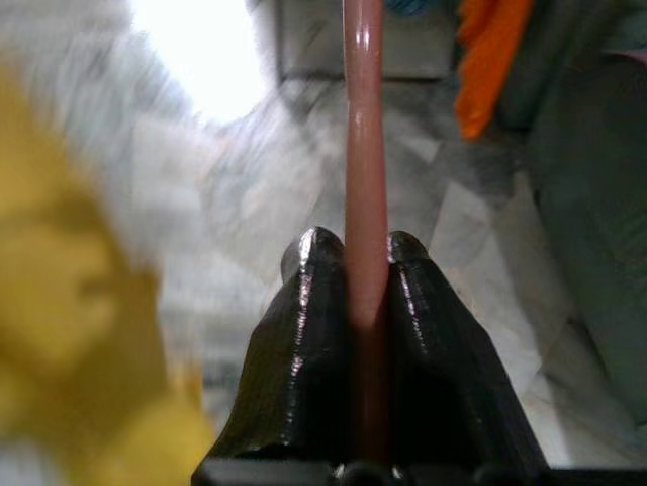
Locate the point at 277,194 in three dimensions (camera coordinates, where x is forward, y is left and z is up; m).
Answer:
(1.001, 0.114, 0.108)

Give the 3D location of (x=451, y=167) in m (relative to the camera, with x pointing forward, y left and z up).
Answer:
(1.072, -0.332, 0.188)

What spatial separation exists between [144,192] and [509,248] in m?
0.866

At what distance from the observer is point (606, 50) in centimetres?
78.4

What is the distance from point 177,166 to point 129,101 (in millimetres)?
319

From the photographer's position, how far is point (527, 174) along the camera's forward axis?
1033 mm

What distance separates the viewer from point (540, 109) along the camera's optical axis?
37.81 inches

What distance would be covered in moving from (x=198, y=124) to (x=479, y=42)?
0.737 meters

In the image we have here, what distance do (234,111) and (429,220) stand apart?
2.075ft

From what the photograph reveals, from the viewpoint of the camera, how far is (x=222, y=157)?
1.065 metres

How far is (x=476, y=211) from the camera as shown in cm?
99.1

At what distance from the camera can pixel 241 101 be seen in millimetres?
1204

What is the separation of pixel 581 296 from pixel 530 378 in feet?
0.631

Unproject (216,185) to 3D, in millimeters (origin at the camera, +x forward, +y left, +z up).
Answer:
(1010, 264, 132)

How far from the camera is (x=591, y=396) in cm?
81.3

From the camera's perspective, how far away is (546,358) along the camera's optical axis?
0.830 meters

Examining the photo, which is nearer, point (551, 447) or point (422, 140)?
point (551, 447)

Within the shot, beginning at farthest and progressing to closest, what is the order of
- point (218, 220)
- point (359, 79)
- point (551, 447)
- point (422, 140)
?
point (422, 140), point (218, 220), point (551, 447), point (359, 79)

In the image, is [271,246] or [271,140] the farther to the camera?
[271,140]

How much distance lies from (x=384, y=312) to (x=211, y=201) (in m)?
0.957

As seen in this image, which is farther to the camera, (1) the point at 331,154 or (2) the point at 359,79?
(1) the point at 331,154

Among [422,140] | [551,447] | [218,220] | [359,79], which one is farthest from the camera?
[422,140]

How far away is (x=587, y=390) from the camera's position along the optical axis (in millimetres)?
816
